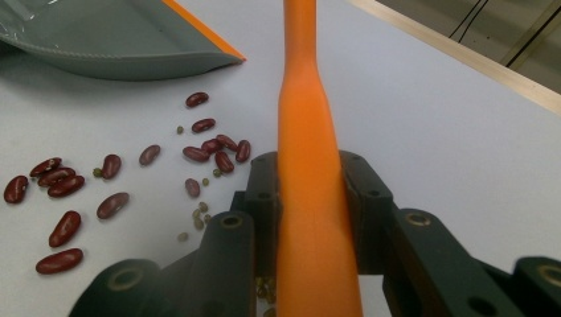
The real-world distance between the point at (503, 25) and the point at (322, 233) is approximately 143.3 cm.
For the point at (82, 192) versus the point at (503, 25), the deeper object is the point at (503, 25).
In this image, the depth of the point at (126, 140) is roughly 17.3 cm.
The estimated distance from the point at (82, 192) to the point at (295, 61) is 12.9 cm.
The point at (295, 61) is at a depth of 9.9 cm.
